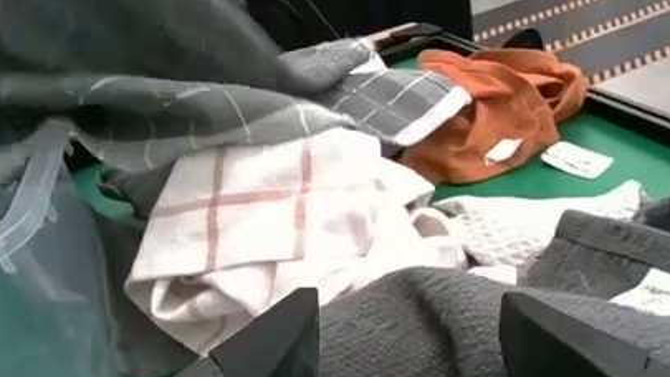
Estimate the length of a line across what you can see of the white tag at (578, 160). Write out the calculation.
True size ≈ 4.9 cm
Edge pixels: (548, 150), (604, 170)
Size in pixels = √((604 - 548)² + (170 - 150)²) = 59 px
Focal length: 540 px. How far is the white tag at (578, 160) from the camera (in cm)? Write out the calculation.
Depth = focal length × true size / size in pixels = 540 × 4.9 / 59 = 44.8 cm
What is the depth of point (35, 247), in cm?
23.2
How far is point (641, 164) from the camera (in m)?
0.424
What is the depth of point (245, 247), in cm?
29.9
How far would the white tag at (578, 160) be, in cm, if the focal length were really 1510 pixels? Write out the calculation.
Depth = focal length × true size / size in pixels = 1510 × 4.9 / 59 = 125.4 cm
